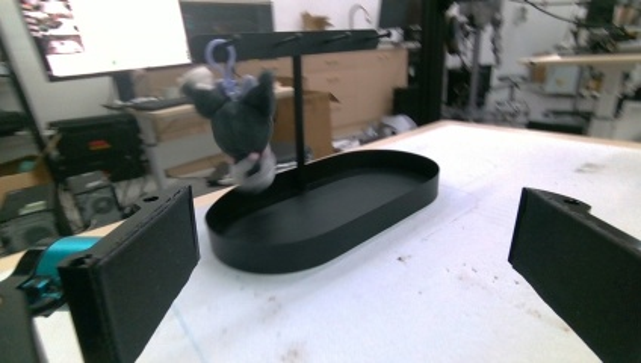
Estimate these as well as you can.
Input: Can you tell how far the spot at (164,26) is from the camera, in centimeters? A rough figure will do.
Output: 152 cm.
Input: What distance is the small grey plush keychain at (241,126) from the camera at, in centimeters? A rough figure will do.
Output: 33 cm.
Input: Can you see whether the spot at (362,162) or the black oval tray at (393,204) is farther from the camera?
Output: The spot at (362,162).
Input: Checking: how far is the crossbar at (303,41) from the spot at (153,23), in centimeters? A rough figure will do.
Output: 149 cm.
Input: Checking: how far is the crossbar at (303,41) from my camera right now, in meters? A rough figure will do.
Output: 0.34 m.
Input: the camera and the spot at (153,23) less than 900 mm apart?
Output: Nope.
